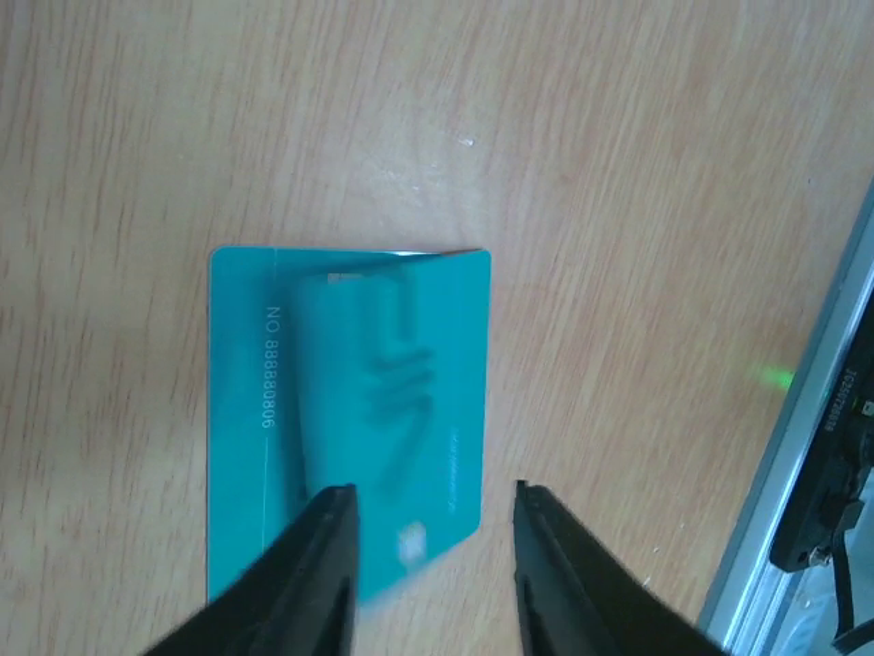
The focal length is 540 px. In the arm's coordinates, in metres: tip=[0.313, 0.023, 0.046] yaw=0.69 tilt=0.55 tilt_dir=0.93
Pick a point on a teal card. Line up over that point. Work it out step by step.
Teal card: at (389, 334)
Going straight down, the gripper lands at: (354, 423)
Error right in the picture: about 0.009 m
Error up in the picture: about 0.021 m
Picture right, in the arm's axes = (cos(yaw), sin(yaw)) = (cos(0.69), sin(0.69)) = (0.771, 0.637)
Picture up, in the arm's axes = (-sin(yaw), cos(yaw)) = (-0.637, 0.771)
Move = error right * picture right + error up * picture up = 0.009 * (0.771, 0.637) + 0.021 * (-0.637, 0.771) = (-0.006, 0.022) m
New position = tip + move = (0.313, 0.023) + (-0.006, 0.022) = (0.307, 0.045) m
Length of the move = sqrt((-0.006)^2 + 0.022^2) = 0.023 m
Lined up before the move (within 0.02 m)? 0.023 >= 0.02, so no
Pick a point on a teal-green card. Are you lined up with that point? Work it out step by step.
Teal-green card: at (347, 354)
Going straight down, the gripper lands at: (354, 423)
Error right in the picture: about -0.001 m
Error up in the picture: about 0.018 m
Picture right, in the arm's axes = (cos(yaw), sin(yaw)) = (cos(0.69), sin(0.69)) = (0.771, 0.637)
Picture up, in the arm's axes = (-sin(yaw), cos(yaw)) = (-0.637, 0.771)
Move = error right * picture right + error up * picture up = -0.001 * (0.771, 0.637) + 0.018 * (-0.637, 0.771) = (-0.012, 0.013) m
New position = tip + move = (0.313, 0.023) + (-0.012, 0.013) = (0.301, 0.036) m
Length of the move = sqrt((-0.012)^2 + 0.013^2) = 0.018 m
Lined up (within 0.02 m)? 0.018 < 0.02, so yes
